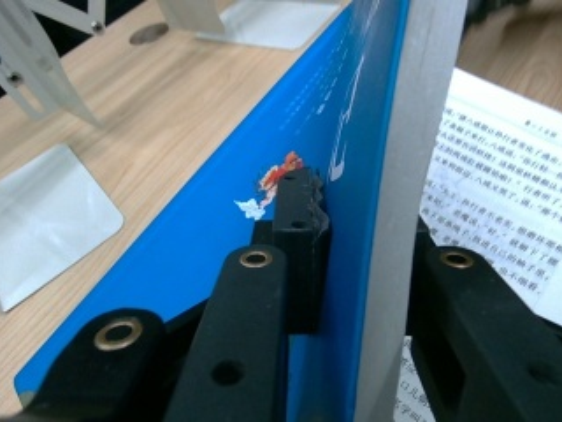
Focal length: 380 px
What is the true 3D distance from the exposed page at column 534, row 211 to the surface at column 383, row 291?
5.4 inches

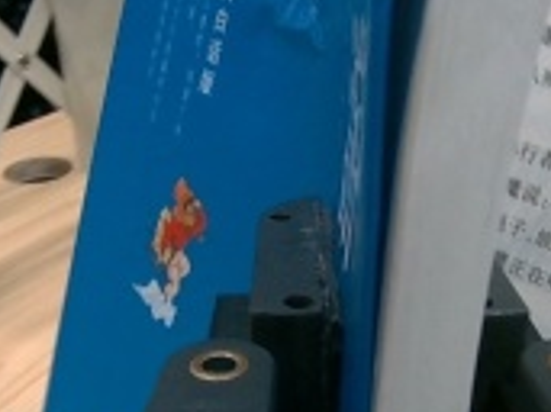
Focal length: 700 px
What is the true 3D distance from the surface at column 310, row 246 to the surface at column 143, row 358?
3.1 inches

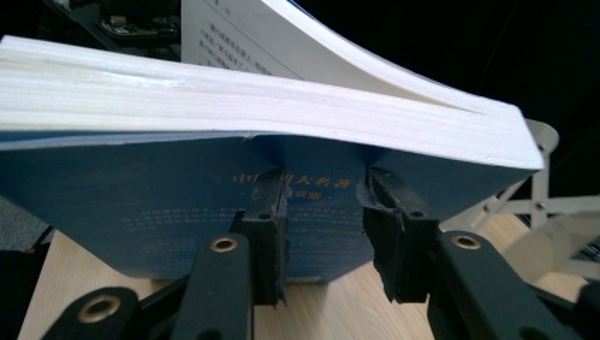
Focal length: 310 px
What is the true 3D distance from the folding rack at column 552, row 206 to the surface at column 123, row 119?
14.7 inches

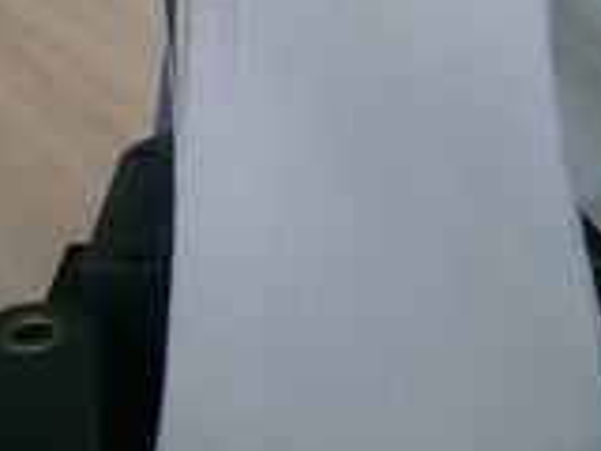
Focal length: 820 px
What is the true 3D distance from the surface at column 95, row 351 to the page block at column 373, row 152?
1.2 inches

